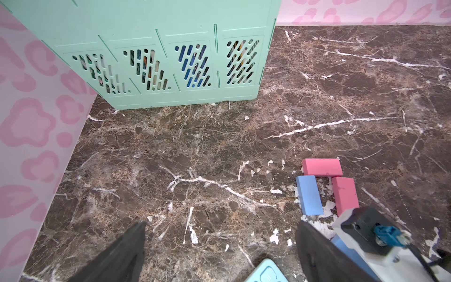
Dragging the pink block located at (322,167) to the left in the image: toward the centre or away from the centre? toward the centre
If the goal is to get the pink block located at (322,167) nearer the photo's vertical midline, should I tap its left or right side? right
